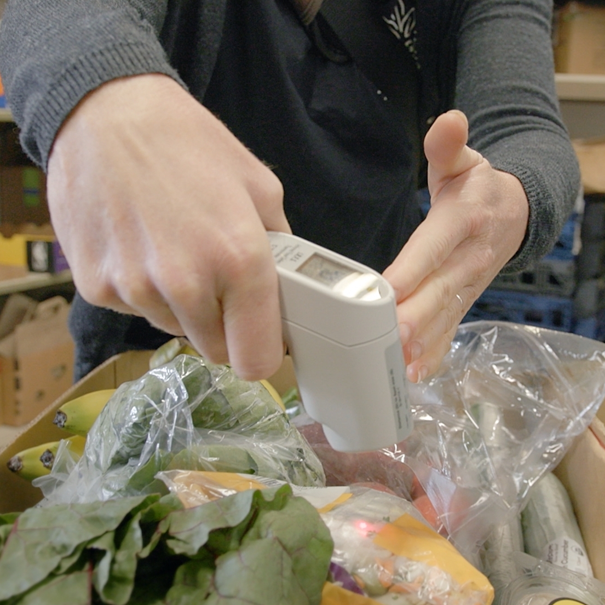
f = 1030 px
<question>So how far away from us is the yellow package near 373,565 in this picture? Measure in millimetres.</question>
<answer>Approximately 618 millimetres.</answer>
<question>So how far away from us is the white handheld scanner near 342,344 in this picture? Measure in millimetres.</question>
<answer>Approximately 627 millimetres.</answer>
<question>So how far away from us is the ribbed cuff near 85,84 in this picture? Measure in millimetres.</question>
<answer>Approximately 609 millimetres.</answer>
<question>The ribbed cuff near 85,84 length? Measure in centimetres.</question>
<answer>Approximately 9.5 centimetres.</answer>
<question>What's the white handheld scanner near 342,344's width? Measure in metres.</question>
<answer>Approximately 0.067 metres.</answer>
